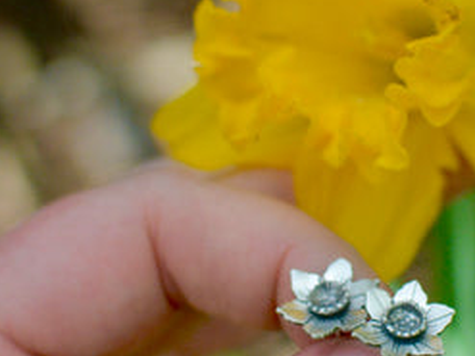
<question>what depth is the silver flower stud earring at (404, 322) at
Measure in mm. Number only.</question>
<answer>181</answer>
